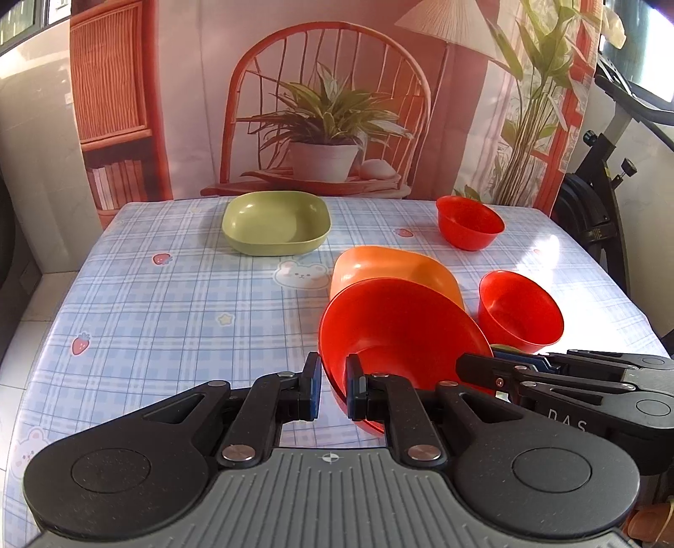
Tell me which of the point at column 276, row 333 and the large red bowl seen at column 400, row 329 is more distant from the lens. The point at column 276, row 333.
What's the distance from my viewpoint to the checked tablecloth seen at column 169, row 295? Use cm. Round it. 33 centimeters.
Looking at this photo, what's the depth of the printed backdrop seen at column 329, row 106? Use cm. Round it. 53 centimeters.
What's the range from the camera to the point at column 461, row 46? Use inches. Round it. 18 inches.
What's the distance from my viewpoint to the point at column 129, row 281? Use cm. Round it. 34 centimeters.
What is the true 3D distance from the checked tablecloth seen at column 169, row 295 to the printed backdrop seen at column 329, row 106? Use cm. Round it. 45 centimeters.
